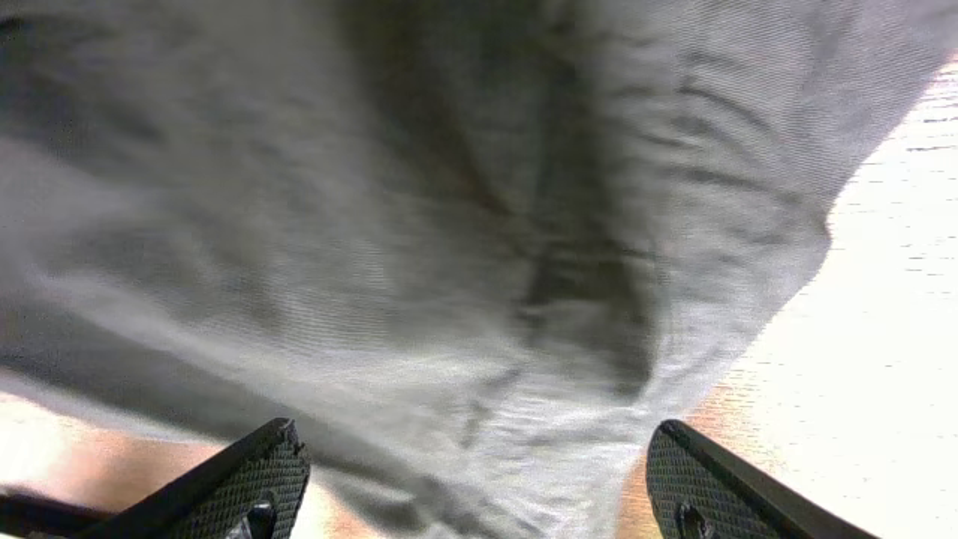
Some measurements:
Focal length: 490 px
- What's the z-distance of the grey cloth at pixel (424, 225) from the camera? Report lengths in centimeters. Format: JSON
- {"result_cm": 14.2}
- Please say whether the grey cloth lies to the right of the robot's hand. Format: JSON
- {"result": false}
